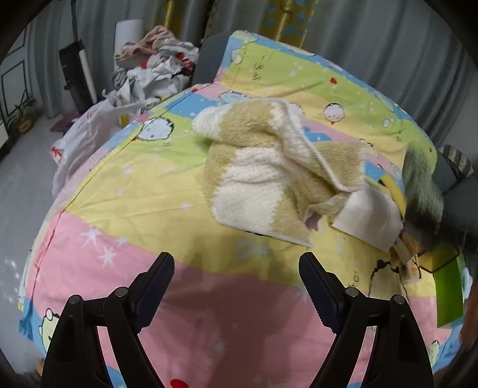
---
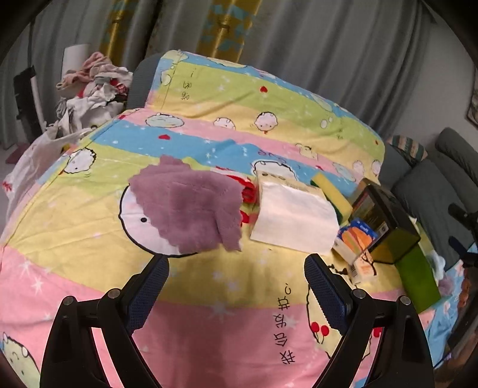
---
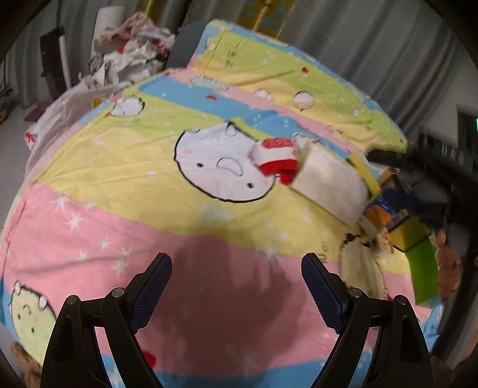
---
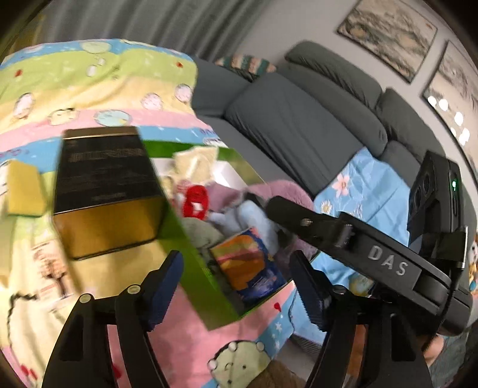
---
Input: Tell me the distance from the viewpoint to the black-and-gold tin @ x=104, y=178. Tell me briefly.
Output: Somewhere near 144 millimetres.
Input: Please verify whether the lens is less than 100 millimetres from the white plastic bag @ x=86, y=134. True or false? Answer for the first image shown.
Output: False.
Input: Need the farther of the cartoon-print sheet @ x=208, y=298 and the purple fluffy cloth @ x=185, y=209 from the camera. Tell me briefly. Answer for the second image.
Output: The purple fluffy cloth is the farther one.
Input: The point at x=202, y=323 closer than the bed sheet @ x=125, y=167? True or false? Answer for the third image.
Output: True.
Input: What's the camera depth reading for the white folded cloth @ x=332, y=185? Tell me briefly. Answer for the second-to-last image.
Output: Somewhere near 225 millimetres.
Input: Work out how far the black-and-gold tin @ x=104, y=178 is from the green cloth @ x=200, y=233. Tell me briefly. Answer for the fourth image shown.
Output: approx 116 millimetres
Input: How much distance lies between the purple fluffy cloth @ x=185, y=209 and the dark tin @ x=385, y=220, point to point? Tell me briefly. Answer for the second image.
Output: It's about 310 millimetres.
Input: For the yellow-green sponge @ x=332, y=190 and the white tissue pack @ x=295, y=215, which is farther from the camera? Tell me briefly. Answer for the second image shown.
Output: the yellow-green sponge
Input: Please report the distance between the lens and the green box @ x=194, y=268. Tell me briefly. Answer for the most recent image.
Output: Looks like 167 millimetres.
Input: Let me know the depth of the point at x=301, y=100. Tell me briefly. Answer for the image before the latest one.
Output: 506 millimetres.
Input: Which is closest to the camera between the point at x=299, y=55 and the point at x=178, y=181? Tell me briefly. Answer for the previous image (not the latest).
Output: Should be the point at x=178, y=181.
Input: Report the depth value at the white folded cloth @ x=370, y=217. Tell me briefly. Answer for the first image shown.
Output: It's 198 millimetres away.
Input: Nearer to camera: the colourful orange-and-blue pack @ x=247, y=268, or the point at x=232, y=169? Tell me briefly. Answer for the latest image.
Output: The colourful orange-and-blue pack @ x=247, y=268, by the look of it.
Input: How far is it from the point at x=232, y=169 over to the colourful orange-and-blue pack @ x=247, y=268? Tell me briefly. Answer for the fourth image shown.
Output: It comes to 258 millimetres.
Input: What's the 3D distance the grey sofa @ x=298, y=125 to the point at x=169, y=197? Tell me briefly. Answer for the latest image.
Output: Looks like 627 millimetres.
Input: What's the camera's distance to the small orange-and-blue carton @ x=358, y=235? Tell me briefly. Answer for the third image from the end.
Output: 227 millimetres, roughly.
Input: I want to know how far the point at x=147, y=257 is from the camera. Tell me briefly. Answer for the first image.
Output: That's 149 millimetres.
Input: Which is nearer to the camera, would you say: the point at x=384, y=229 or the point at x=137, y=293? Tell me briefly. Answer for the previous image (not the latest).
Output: The point at x=137, y=293 sits closer.
